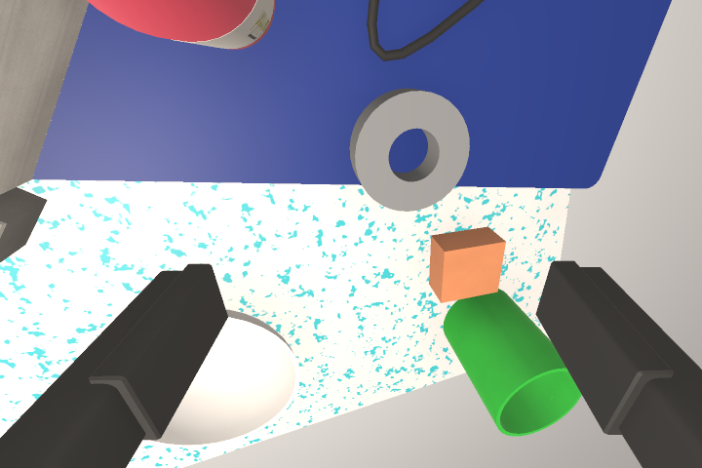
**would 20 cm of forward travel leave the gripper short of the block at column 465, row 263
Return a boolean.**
False

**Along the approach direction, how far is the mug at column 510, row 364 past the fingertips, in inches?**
Approx. 2.9 in.

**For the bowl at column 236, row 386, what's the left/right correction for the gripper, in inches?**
Left by 4.6 in.

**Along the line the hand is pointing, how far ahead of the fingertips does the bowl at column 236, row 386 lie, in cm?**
Approx. 9.2 cm.

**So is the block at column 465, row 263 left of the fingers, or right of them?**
Right.

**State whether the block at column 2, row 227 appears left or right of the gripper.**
Left.

